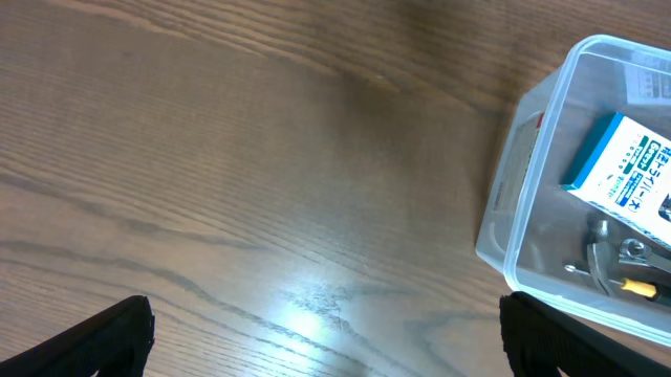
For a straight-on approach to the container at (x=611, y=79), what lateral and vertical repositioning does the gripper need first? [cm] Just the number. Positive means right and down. +22.3, -3.2
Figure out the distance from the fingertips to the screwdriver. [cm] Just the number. 34.9
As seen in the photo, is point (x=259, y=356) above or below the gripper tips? below
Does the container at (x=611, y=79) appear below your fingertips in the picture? no
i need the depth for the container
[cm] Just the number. 27.4
